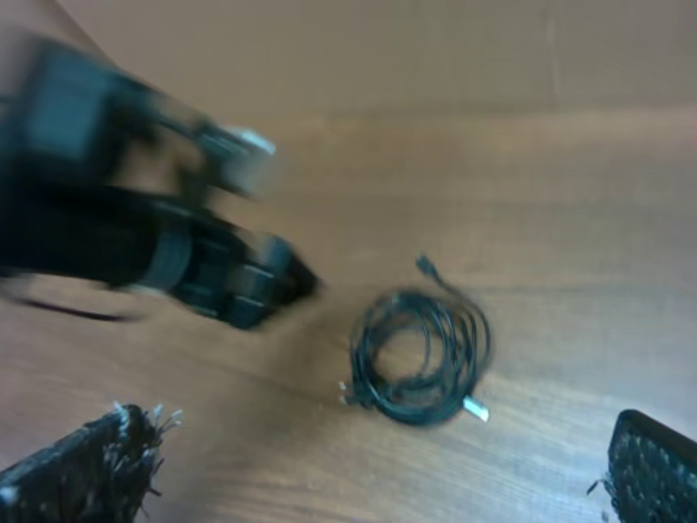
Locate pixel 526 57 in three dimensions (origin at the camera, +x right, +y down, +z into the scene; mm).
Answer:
(225, -258, 575)

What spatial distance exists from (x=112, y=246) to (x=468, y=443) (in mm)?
352

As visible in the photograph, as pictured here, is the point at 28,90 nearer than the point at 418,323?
Yes

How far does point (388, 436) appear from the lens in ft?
1.585

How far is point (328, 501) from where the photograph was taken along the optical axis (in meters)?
0.476

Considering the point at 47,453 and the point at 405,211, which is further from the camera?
the point at 405,211

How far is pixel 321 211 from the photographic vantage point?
0.704 metres

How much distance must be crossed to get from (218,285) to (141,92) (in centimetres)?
12.8

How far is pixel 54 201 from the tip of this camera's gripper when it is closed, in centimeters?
23.4

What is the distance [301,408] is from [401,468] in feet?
0.458

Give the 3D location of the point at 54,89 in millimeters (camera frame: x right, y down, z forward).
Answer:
(-141, -83, 238)

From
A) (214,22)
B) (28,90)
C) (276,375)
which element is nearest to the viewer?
(28,90)

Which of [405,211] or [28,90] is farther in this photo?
[405,211]

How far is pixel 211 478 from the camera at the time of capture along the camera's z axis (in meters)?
0.549

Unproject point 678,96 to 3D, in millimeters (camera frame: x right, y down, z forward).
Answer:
(398, -199, 530)

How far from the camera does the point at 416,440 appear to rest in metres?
0.469

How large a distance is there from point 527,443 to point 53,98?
0.436 m

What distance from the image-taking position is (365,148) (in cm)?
73.7

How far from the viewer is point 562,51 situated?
547mm

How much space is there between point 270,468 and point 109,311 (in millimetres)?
428

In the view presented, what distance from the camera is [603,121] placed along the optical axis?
1.873ft

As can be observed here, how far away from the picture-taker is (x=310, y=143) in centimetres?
80.6

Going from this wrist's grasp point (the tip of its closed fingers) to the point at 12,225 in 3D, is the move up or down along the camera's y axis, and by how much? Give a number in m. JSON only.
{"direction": "up", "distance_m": 0.052}

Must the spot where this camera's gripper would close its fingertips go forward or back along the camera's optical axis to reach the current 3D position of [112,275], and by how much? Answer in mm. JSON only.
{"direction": "forward", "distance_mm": 193}

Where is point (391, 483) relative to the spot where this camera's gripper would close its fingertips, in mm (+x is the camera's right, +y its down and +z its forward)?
(35, 182, 363)

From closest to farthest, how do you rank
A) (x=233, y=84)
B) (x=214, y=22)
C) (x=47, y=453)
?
(x=47, y=453) → (x=214, y=22) → (x=233, y=84)

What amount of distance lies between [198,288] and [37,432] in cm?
57.0
